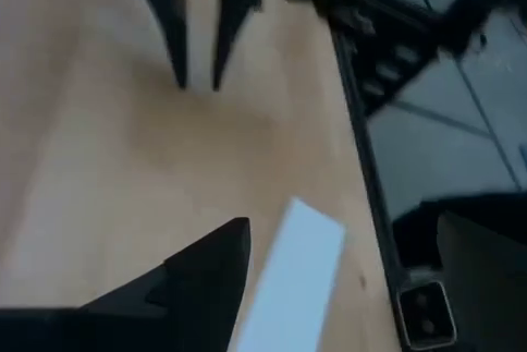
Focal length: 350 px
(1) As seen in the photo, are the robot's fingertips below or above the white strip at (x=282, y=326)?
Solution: above
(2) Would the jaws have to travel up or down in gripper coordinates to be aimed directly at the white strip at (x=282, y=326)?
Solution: down
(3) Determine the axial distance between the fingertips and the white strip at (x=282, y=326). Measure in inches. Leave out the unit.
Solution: 3.3
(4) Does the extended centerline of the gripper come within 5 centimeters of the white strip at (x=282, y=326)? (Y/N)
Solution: N
